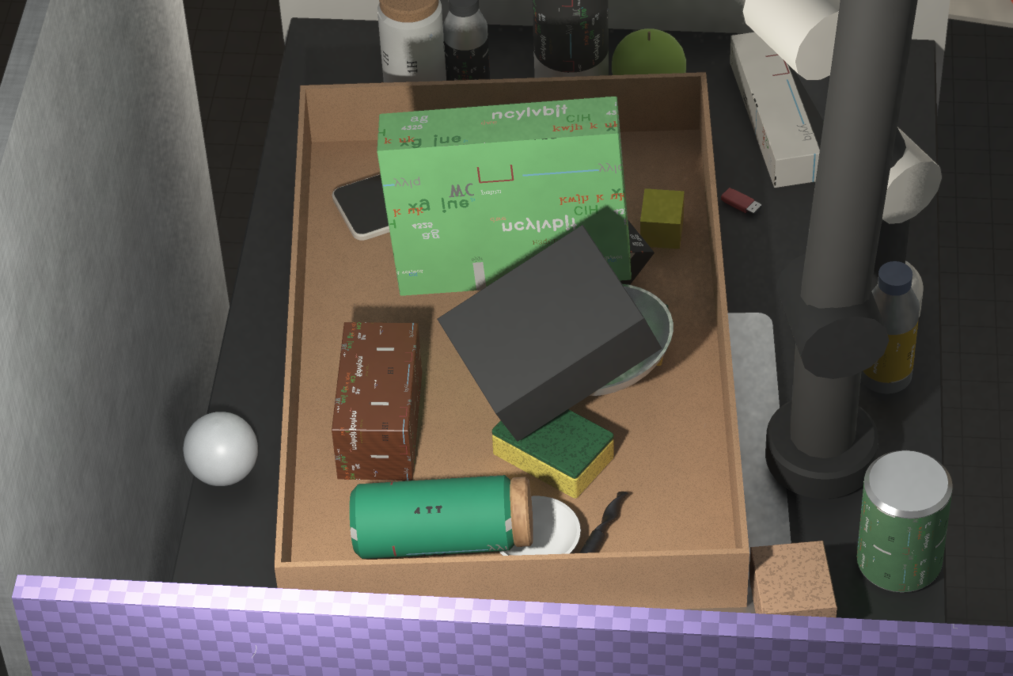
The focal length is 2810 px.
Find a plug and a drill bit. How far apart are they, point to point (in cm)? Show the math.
Plug: pixel (741, 201), depth ≈ 274.0 cm
Drill bit: pixel (601, 529), depth ≈ 246.2 cm
Difference in the image plane ≈ 33.4 cm
Depth difference = 274.0 - 246.2 = 27.8 cm
Straight-line distance = sqrt(difference in the image plane^2 + depth difference^2) = sqrt(33.4^2 + 27.8^2) = 43.5 cm
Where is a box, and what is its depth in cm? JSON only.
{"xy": [775, 111], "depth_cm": 278.0}
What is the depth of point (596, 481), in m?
2.512
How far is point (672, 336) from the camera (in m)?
2.627
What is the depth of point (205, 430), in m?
2.487
